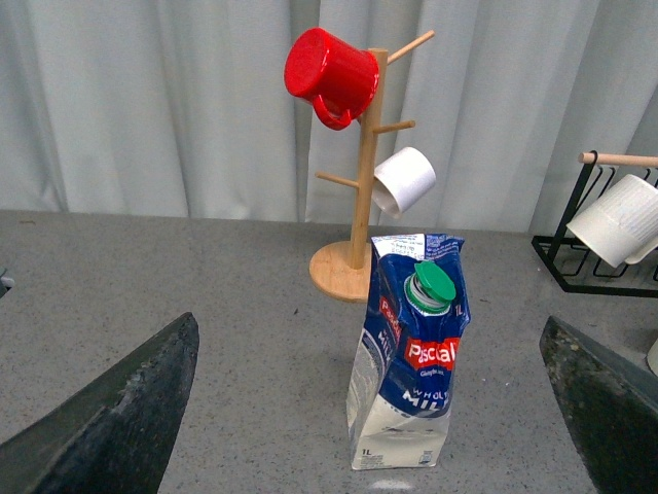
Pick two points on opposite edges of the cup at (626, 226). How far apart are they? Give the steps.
Actual span ≈ 10.0 cm
Edges: (602, 196), (649, 253)
Span in pixels = sqrt((649 - 602)^2 + (253 - 196)^2) = 74 px
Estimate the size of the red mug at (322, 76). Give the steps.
Actual span ≈ 9.1 cm
Edges: (287, 59), (370, 100)
Span in pixels = sqrt((370 - 287)^2 + (100 - 59)^2) = 93 px
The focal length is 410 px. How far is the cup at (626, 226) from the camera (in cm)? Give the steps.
Depth = focal length * actual span / span in pixels = 410 * 10.0 / 74 = 55.4 cm
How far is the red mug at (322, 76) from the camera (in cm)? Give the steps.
Depth = focal length * actual span / span in pixels = 410 * 9.1 / 93 = 40.1 cm
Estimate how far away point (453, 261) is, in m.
0.27
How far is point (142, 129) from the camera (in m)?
0.61
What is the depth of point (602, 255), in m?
0.52
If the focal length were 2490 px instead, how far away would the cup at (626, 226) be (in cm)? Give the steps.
Depth = focal length * actual span / span in pixels = 2490 * 10.0 / 74 = 336.5 cm
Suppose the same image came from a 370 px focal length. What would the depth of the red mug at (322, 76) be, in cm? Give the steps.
Depth = focal length * actual span / span in pixels = 370 * 9.1 / 93 = 36.2 cm
